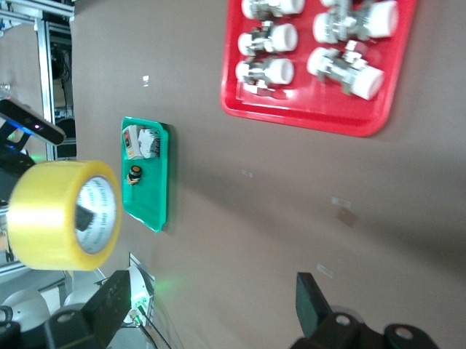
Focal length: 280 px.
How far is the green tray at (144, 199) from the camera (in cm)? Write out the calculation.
True span ≈ 33.1 cm
Opposite edges: (142, 222), (144, 119)
Span in pixels = √((144 - 142)² + (222 - 119)²) = 103 px
Depth = focal length · true span / span in pixels = 280 · 33.1 / 103 = 90.0 cm
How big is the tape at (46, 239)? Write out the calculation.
True span ≈ 10.2 cm
Opposite edges: (64, 161), (64, 269)
Span in pixels = 269 - 161 = 108 px
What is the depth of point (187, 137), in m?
0.737
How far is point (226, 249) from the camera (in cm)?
68.4
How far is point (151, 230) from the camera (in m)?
0.946
